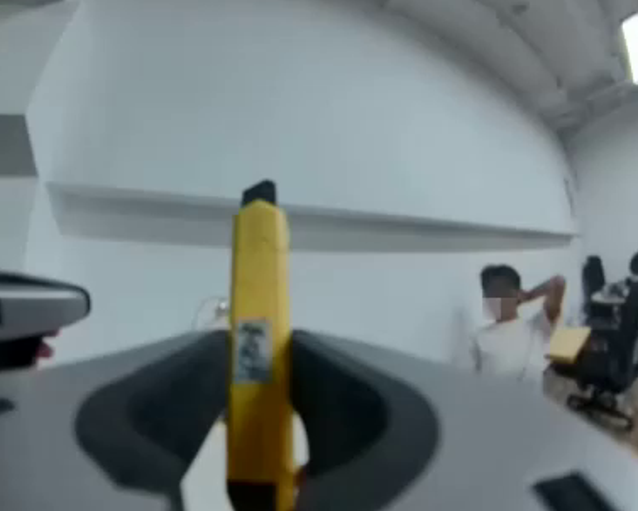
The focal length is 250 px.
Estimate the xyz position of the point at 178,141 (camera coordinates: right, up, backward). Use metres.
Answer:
(-0.450, 0.368, -0.685)

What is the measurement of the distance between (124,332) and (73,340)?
0.644 feet

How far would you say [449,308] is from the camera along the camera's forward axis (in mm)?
1486

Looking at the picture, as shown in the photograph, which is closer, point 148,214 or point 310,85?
point 148,214

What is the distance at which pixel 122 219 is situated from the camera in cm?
72.5

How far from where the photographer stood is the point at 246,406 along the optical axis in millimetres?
102

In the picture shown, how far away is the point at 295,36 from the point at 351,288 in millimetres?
1217

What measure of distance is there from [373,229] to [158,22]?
53.29 inches

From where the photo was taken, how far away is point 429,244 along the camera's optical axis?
4.686 ft

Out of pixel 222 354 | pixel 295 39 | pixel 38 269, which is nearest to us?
pixel 222 354

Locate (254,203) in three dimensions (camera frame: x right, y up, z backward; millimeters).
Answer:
(-33, 26, -126)

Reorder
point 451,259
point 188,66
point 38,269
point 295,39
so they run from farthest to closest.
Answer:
point 451,259, point 295,39, point 188,66, point 38,269

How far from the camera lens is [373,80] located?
1.142 metres

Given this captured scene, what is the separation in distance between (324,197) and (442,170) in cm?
78.8

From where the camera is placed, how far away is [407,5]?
1394 mm

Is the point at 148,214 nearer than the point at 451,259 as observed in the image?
Yes

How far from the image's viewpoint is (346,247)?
1162mm

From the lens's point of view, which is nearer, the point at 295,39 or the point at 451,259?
the point at 295,39

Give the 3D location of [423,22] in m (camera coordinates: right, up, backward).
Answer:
(0.979, 1.798, -1.549)

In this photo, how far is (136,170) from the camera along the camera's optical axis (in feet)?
2.031

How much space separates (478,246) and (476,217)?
337 millimetres

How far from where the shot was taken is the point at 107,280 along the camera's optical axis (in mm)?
700

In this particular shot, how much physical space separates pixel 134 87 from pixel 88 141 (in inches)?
10.29
